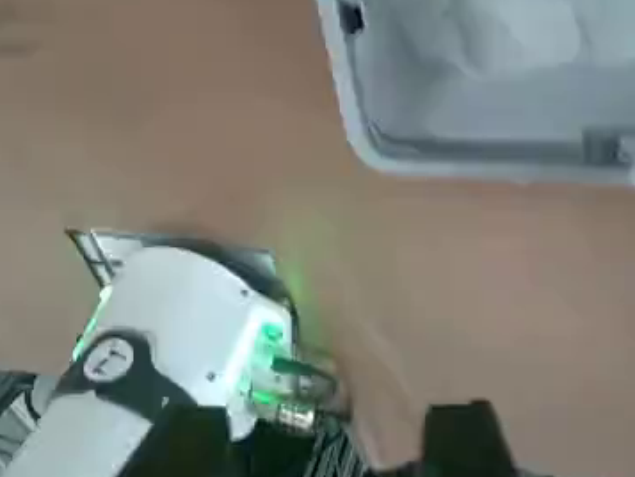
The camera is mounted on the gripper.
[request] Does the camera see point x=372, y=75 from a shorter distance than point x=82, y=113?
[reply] Yes.
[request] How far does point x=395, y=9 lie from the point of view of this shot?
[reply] 29.9 cm.
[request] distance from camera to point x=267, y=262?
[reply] 58.3 cm.
